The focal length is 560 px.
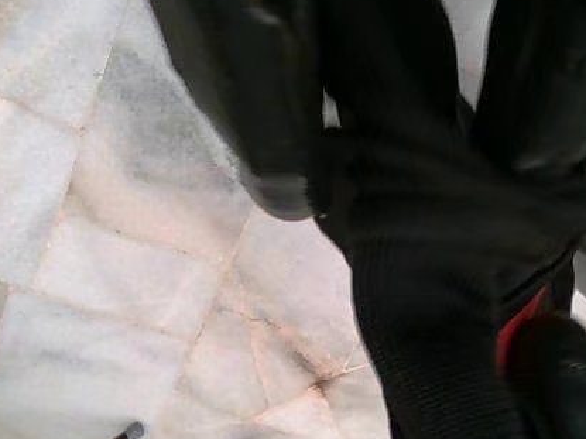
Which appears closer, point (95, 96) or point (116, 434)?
point (95, 96)

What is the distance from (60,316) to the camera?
2.888 ft

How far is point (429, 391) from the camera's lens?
0.077 m

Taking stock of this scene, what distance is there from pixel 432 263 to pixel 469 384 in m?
0.018

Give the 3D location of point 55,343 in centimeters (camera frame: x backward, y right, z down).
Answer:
(-89.5, -36.3, 19.3)

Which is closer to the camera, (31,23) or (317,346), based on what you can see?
(31,23)

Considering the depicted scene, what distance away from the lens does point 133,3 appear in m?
0.727

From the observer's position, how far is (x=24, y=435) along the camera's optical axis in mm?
951

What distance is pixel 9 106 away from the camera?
77.8 cm

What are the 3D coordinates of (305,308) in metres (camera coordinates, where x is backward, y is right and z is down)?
(-0.870, 0.020, 0.138)

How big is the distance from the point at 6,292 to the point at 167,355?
24.9cm

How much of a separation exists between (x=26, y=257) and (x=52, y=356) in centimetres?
16.7

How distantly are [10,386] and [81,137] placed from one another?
0.430 m

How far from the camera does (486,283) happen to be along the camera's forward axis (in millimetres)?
85

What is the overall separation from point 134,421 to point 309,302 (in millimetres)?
361

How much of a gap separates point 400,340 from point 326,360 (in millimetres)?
845

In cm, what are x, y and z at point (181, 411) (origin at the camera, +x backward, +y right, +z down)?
(-93.5, -18.4, 31.8)

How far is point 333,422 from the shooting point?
93.7cm

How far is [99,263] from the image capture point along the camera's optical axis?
84.7cm

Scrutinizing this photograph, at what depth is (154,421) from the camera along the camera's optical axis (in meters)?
0.942
